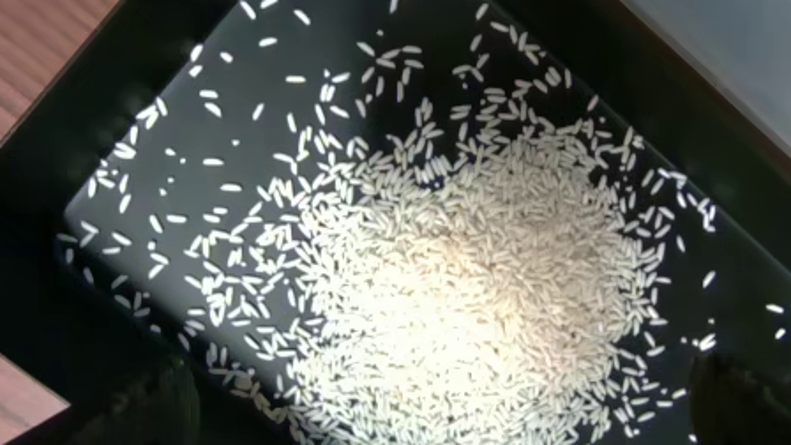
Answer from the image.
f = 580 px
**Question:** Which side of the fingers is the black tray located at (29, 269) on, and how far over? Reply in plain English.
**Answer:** Close to 5.5 inches left.

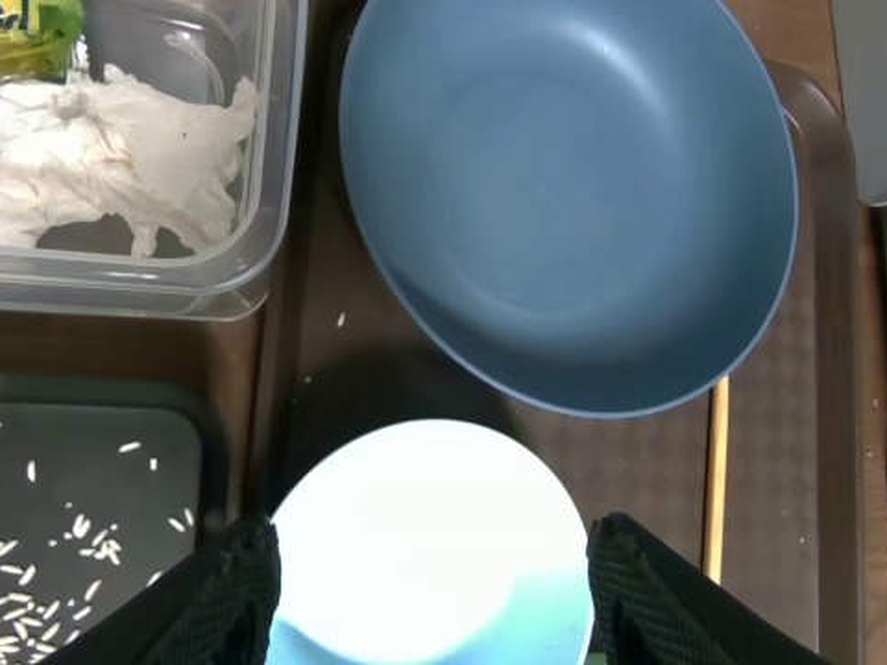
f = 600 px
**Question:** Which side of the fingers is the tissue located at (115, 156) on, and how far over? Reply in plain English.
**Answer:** Close to 3.7 inches left.

